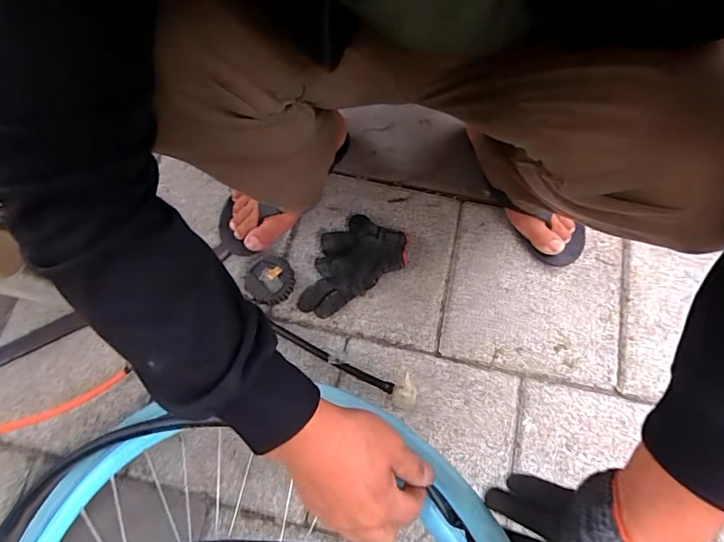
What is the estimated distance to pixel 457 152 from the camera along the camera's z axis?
28.86 inches

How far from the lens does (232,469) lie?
0.592m

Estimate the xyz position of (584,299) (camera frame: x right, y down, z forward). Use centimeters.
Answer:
(32.2, 4.1, 65.5)

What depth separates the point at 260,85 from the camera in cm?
31.9

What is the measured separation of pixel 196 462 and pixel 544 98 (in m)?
0.586

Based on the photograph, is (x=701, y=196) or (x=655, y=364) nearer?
(x=701, y=196)

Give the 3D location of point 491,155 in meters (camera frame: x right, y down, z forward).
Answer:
(0.183, -0.164, 0.636)

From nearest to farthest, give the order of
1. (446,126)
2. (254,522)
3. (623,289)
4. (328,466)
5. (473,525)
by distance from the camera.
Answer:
(328,466) → (473,525) → (254,522) → (623,289) → (446,126)

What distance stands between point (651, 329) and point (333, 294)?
45.3 cm

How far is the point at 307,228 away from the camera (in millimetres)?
684

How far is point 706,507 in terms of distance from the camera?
0.886 ft

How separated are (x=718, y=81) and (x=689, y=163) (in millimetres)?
51

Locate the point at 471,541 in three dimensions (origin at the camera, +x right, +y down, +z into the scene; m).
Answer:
(0.097, 0.241, 0.401)

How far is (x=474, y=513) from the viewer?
404 mm

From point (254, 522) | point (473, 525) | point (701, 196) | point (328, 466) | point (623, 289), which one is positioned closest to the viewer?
point (701, 196)

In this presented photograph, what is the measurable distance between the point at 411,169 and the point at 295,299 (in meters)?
0.289

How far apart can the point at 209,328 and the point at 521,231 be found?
0.502m

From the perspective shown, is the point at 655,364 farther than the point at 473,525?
Yes

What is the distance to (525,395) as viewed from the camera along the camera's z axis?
62.1cm

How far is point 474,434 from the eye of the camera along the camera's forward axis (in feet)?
1.984

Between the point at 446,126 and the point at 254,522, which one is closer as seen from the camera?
the point at 254,522

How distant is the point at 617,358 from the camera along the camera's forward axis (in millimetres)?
633

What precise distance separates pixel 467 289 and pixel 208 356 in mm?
443
